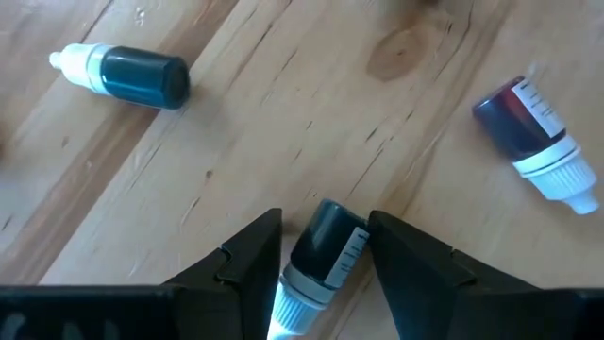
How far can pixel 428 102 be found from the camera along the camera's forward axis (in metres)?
0.104

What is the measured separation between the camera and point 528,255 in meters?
0.098

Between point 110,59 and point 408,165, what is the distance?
0.101 m

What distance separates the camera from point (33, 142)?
0.107 meters

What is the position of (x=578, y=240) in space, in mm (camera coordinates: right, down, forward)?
(89, 22, 98)

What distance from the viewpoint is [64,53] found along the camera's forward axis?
99 millimetres

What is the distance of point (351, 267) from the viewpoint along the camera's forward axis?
9.1 cm

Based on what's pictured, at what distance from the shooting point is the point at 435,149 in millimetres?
102

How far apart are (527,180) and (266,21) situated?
105 millimetres

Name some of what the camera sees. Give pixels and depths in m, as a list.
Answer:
- dark teal bottle [127,77]: 0.095 m
- white cap [298,304]: 0.088 m

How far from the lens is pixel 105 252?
4.01 inches

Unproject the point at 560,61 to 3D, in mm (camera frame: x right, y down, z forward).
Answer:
(88, -38, 104)

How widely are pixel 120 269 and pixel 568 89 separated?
16.3 cm

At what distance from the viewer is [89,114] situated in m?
0.107

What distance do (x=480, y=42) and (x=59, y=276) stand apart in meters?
0.164
